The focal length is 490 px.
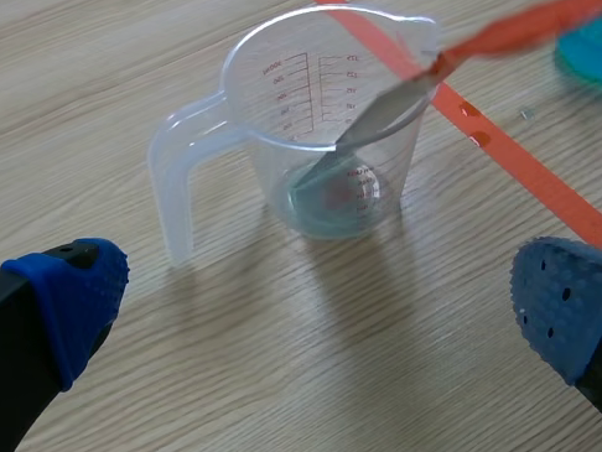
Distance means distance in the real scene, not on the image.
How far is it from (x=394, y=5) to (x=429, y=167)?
166 millimetres

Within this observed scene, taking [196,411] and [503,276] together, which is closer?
[196,411]

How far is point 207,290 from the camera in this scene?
25.9 centimetres

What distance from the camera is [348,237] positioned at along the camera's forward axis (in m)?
0.27

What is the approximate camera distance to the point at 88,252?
0.316 ft

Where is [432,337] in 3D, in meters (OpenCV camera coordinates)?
(0.063, 0.054, 0.234)

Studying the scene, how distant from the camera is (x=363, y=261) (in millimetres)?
260

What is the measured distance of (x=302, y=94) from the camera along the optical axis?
26.6 centimetres

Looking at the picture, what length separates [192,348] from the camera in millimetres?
241

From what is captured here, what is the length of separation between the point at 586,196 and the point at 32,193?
0.33 meters

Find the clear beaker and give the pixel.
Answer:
(253, 149)

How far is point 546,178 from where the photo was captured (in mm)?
279

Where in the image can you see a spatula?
(377, 118)

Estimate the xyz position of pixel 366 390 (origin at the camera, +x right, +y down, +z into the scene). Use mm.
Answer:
(30, 76, 223)

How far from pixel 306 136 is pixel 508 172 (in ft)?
0.39

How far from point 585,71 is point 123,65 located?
32.4cm

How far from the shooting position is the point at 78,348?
0.09m

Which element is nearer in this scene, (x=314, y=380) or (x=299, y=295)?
(x=314, y=380)
